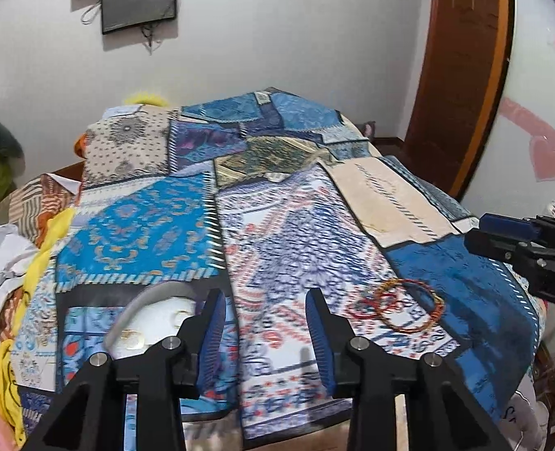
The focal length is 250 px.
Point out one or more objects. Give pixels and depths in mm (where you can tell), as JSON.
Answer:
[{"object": "open jewelry box", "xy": [151, 321], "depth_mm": 194}, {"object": "wooden door", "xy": [466, 71]}]

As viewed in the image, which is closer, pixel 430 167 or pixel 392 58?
pixel 392 58

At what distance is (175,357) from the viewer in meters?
0.068

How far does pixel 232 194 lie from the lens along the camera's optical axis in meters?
0.352

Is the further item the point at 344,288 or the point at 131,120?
the point at 131,120

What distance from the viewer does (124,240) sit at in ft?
0.901

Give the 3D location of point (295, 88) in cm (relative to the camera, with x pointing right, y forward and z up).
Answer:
(12.8, 148.9, 90.7)

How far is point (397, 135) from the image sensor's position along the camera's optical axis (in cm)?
213.3

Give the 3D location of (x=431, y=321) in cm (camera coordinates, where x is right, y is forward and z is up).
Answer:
(13.0, 17.0, -7.9)

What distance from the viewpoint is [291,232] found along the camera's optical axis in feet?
0.891

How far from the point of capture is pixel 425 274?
21.8cm

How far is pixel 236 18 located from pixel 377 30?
105.1cm

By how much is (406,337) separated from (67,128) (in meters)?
1.699

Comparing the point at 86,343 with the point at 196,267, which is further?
the point at 196,267

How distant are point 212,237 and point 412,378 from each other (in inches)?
10.44

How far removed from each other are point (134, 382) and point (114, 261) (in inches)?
9.30

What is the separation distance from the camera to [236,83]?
132.7 centimetres

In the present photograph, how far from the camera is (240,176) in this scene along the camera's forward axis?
443 mm
